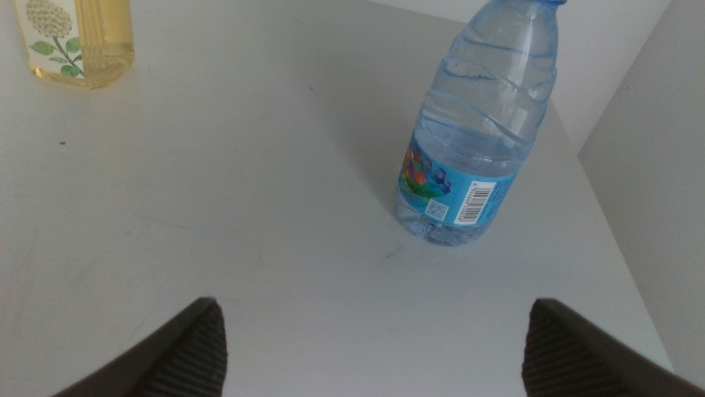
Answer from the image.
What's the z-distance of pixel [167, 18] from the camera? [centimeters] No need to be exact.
45 centimeters
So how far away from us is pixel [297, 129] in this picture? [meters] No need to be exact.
0.37 meters
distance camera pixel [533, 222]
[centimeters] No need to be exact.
34 centimeters
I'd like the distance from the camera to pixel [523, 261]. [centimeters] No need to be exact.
31 centimeters
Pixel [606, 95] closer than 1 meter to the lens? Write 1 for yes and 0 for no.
1
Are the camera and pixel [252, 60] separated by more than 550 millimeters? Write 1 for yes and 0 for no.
0
